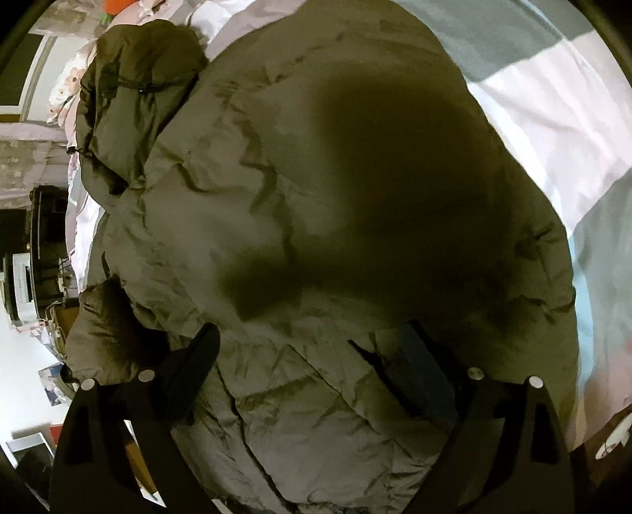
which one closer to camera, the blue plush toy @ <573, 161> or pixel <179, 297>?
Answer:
Not found.
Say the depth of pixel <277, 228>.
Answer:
17.2 centimeters.
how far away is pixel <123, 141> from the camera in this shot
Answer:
19.2 centimeters.
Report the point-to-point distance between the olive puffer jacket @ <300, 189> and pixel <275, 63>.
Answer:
12.0 centimeters.
